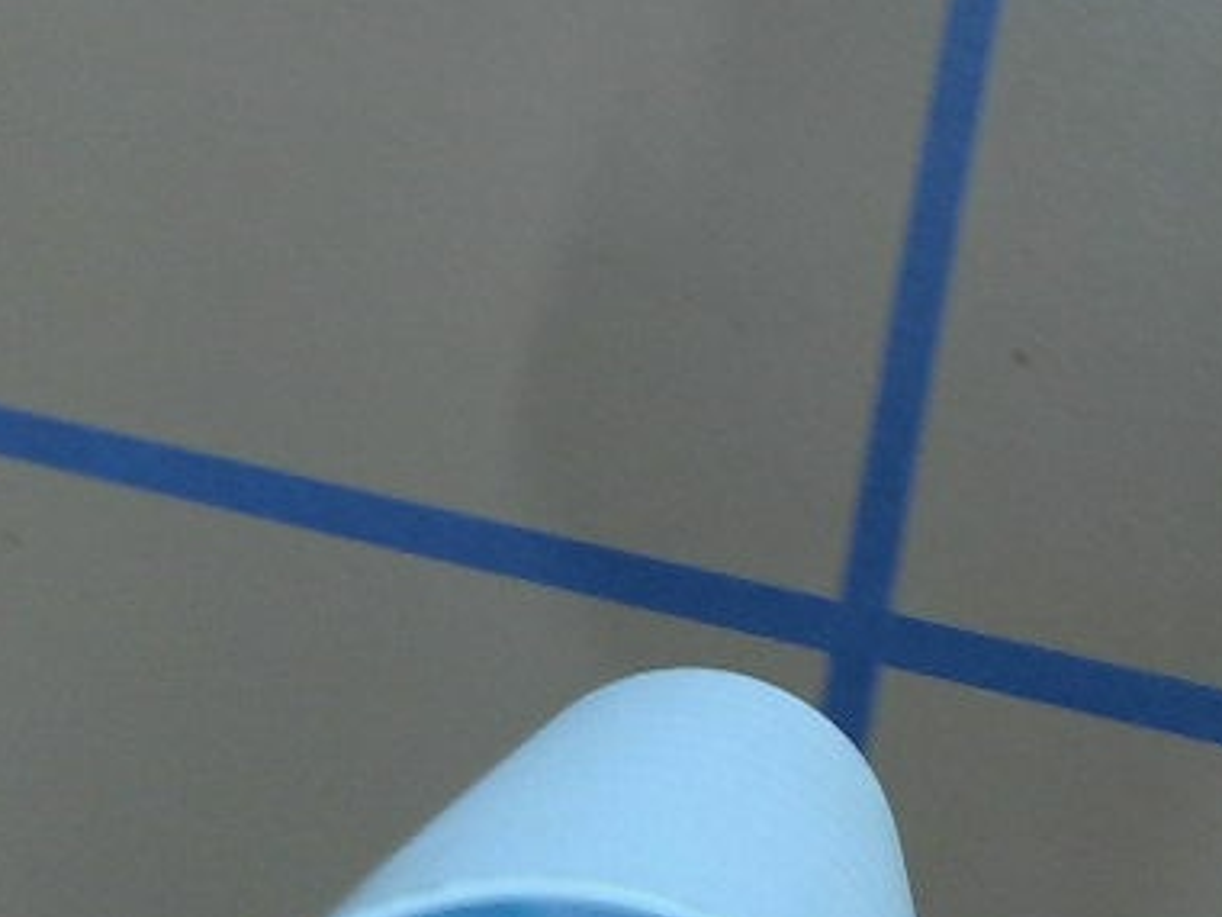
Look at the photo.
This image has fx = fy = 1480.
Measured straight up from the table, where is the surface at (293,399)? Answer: 0.0cm
